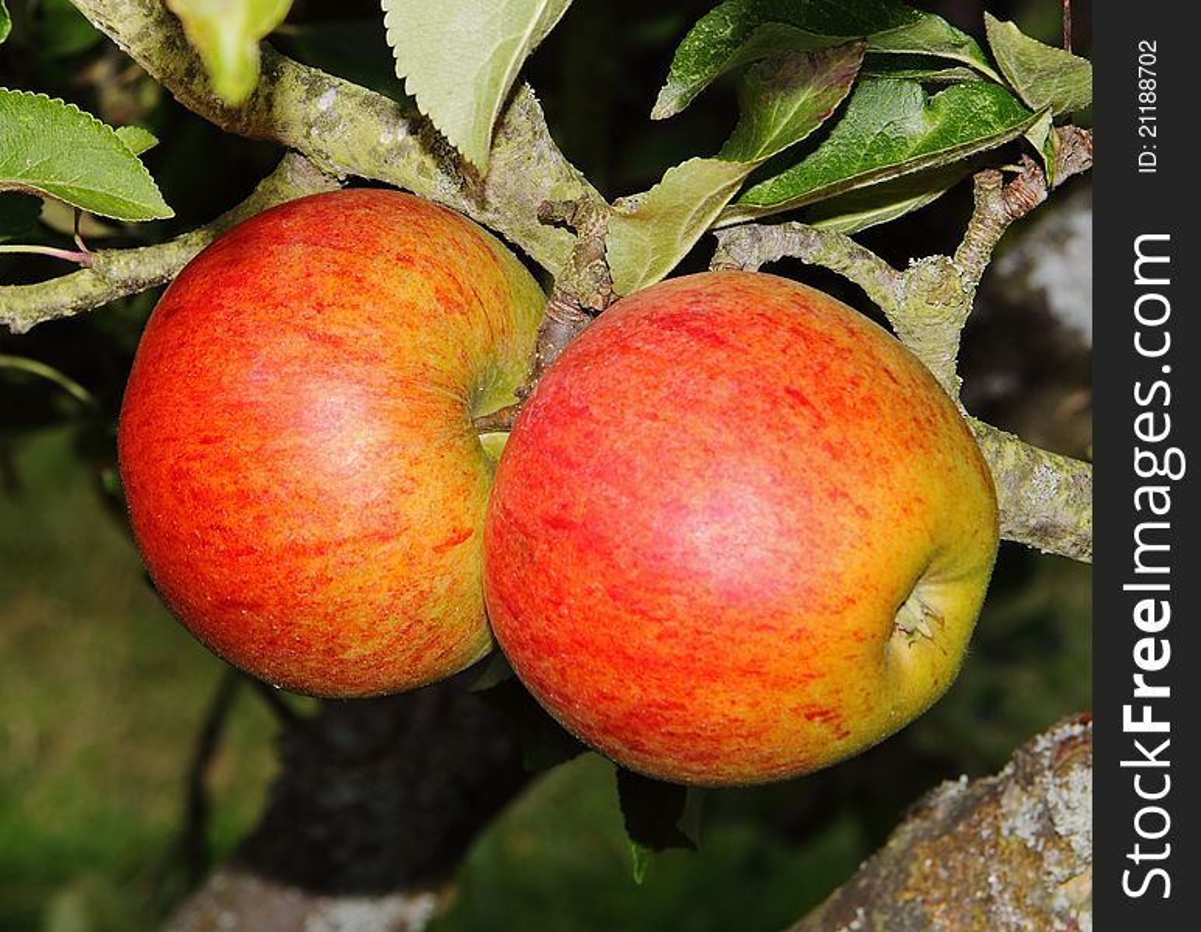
> How far off is the green leaf @ (889, 142) from whoever took this picture, in cm?
Approximately 35.8 centimetres
> Checking: how far is the red and yellow apple @ (737, 533) from my camera right now, in cm?
Approximately 32.1 centimetres
> Can you estimate how wide the red and yellow apple @ (737, 533) actually is, in cm?
Approximately 7.3 centimetres
